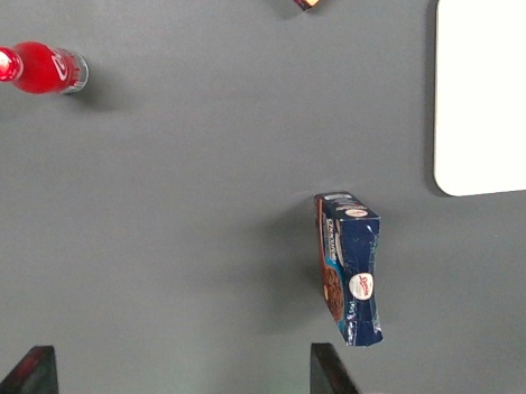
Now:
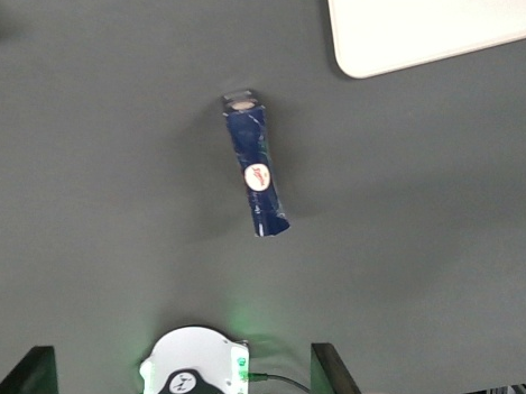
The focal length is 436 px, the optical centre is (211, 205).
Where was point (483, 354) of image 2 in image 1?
out of view
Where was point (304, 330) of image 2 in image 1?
out of view
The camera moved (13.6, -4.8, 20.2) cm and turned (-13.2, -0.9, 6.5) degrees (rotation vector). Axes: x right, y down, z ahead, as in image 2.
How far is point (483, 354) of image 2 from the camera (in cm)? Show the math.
Match in image 1: out of view, so can't triangulate
Estimated depth ≈ 74.6 cm
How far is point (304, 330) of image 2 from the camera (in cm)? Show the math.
Match in image 1: out of view, so can't triangulate
Estimated depth ≈ 70.7 cm
